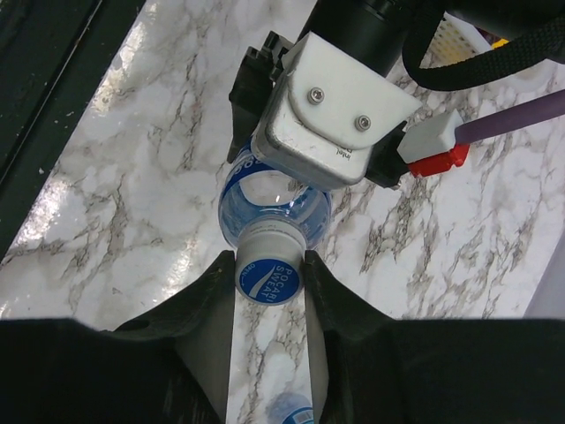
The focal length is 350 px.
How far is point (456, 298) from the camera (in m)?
0.528
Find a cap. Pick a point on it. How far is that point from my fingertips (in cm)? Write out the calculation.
Where the fingertips would meet: pixel (270, 259), depth ≈ 14.9 cm
Cap: pixel (269, 256), depth ≈ 13.1 cm
Ahead = object depth - fingertip depth = 13.1 - 14.9 = -1.8 cm
Right of the fingertips ≈ 0.0 cm
Down from the fingertips ≈ -0.4 cm
Straight-line distance = √(ahead² + right² + down²) = √((-1.8)² + 0.0² + (-0.4)²) = 1.8 cm
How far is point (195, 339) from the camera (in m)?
0.067
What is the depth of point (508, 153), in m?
0.528
